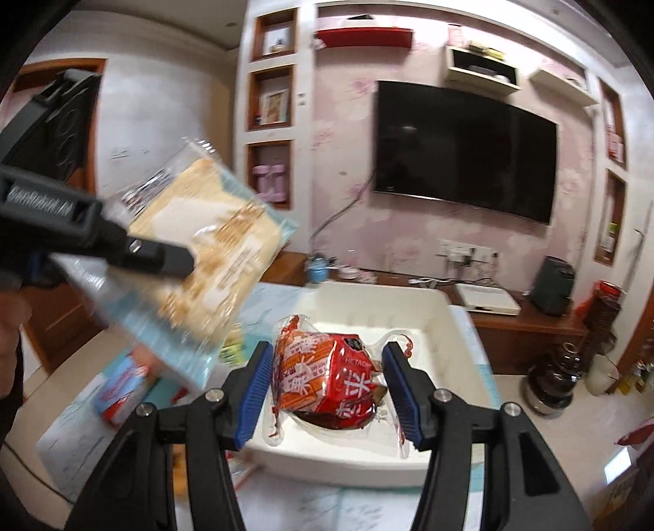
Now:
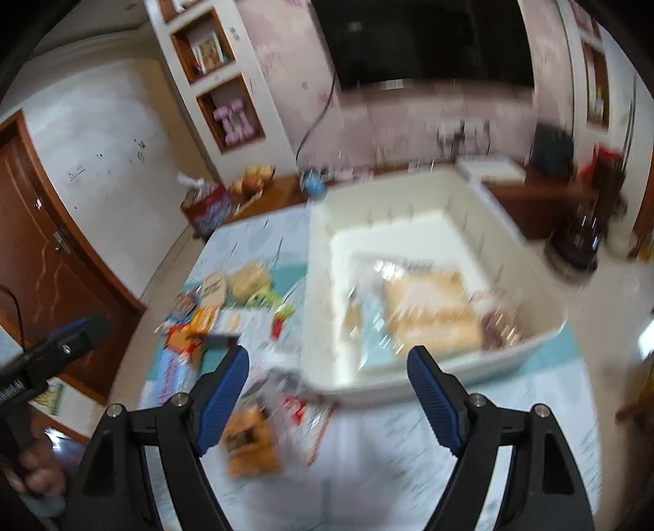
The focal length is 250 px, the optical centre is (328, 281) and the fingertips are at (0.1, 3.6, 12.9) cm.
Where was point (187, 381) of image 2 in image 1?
[136, 392]
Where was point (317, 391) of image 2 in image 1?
[247, 445]
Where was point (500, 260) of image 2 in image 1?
[460, 385]
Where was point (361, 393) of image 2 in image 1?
[291, 458]
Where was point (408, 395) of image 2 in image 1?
[330, 479]
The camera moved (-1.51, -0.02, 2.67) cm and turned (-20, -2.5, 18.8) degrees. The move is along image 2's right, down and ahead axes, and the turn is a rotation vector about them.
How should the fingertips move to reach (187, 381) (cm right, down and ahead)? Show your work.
In image 1: (136, 392)
Lens distortion: too large to triangulate
Depth ≈ 28.1 cm
Right of the camera ≈ -19.1 cm
Down from the camera ≈ 13.6 cm
Offset = (right, down, depth) - fingertips = (-19.1, 13.6, 28.1) - (0.1, 3.6, 12.9) = (-19.2, 10.0, 15.2) cm
If I closed now, would that point be between the fingertips? no
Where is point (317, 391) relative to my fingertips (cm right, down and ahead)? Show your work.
In image 1: (247, 445)
Lens distortion: too large to triangulate
Depth ≈ 17.7 cm
Right of the camera ≈ -0.8 cm
Down from the camera ≈ 8.4 cm
Offset = (right, down, depth) - fingertips = (-0.8, 8.4, 17.7) - (0.1, 3.6, 12.9) = (-0.9, 4.8, 4.8) cm
If I closed now, would that point be between the fingertips? no
